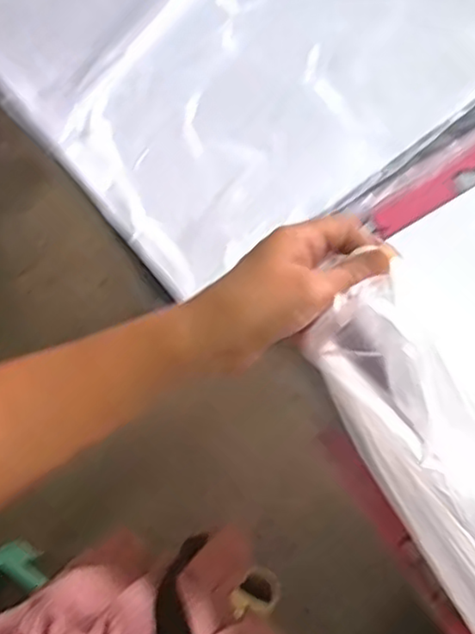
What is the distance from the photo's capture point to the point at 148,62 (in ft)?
1.877

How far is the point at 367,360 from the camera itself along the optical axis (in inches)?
14.57

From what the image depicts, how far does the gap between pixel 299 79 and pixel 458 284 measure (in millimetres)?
219

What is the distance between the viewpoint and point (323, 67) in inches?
21.94

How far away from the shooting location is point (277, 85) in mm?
555

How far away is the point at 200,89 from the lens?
22.07 inches

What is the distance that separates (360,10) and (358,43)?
3.3 centimetres

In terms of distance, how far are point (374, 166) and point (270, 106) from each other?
10.1 centimetres

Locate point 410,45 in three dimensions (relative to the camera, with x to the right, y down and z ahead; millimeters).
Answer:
(147, -229, 558)

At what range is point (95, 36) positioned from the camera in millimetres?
579

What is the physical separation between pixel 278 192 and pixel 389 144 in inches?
3.90

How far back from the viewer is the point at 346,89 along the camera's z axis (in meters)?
0.549

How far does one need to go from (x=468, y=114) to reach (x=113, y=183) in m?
0.291

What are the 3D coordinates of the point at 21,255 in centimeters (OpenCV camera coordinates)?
(-48.7, -13.9, 154.6)

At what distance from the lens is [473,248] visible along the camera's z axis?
1.583 ft

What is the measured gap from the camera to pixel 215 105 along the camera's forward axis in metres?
0.556

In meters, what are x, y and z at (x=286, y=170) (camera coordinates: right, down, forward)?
(0.040, -0.116, 0.527)
